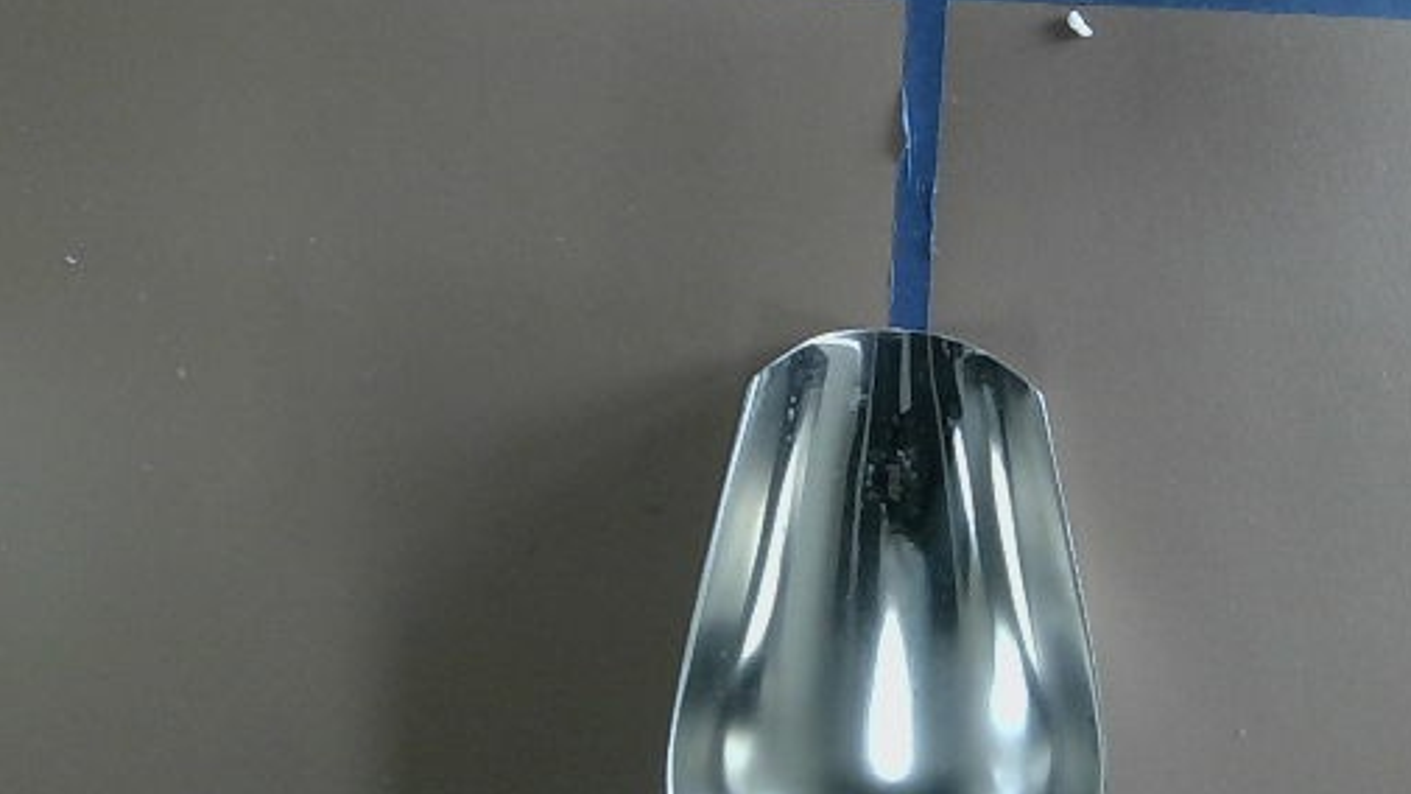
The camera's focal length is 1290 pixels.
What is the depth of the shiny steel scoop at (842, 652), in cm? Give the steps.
Actual span ≈ 9.4 cm
Endpoints: (688, 652), (1091, 652)
Span in the image = 1091 - 688 = 403 px
Depth = focal length × actual span / span in the image = 1290 × 9.4 / 403 = 30.1 cm
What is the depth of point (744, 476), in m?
0.304
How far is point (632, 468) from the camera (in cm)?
32.9
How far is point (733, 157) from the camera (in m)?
0.328
